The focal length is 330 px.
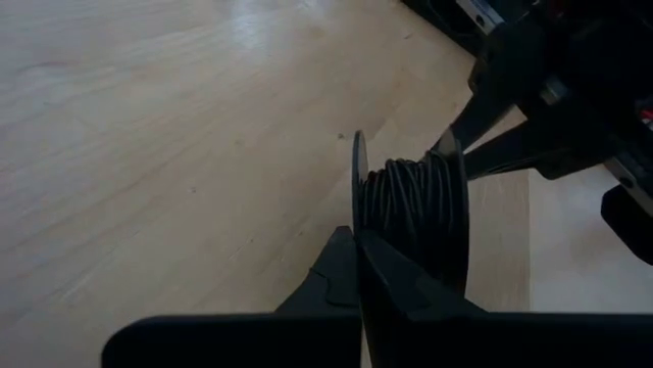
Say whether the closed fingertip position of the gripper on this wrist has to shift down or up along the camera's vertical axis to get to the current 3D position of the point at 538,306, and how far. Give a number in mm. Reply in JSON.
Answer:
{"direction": "down", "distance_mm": 49}

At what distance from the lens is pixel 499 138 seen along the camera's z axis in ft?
0.500

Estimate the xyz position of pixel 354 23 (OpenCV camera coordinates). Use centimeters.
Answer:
(2.5, -16.1, 32.4)

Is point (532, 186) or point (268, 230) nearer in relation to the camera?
point (268, 230)

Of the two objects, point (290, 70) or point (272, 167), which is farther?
point (290, 70)

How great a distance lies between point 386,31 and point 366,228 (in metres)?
0.306

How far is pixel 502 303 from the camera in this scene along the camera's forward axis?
0.577 ft

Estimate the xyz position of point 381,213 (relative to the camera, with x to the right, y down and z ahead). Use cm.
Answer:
(1.7, 0.9, 11.1)

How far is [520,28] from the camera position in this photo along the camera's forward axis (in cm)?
14.3

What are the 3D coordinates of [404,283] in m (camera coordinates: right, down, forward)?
(0.016, 0.020, 0.069)

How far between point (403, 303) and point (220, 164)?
112 millimetres

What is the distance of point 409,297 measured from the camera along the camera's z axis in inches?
2.49

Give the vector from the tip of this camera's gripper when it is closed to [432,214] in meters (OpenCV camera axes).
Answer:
(0.025, -0.010, 0.002)

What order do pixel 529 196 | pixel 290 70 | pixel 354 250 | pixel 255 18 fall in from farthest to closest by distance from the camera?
pixel 529 196
pixel 255 18
pixel 290 70
pixel 354 250

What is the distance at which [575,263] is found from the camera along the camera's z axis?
23.5 cm

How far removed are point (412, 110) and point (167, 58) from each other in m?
0.177

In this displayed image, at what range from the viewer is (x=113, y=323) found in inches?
3.79

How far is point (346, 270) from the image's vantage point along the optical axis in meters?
0.074

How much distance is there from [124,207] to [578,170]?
195 millimetres

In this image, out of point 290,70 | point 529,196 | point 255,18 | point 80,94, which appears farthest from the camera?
point 529,196

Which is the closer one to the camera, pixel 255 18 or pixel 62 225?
pixel 62 225

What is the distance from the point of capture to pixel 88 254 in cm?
10.4

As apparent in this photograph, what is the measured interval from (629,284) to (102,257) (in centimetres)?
33.9

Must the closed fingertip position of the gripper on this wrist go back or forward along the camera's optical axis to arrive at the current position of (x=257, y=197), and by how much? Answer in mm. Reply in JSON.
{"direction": "forward", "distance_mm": 37}

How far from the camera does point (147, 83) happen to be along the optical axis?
158mm

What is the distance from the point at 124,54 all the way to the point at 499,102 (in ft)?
0.600

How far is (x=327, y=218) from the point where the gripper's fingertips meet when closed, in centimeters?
4.9
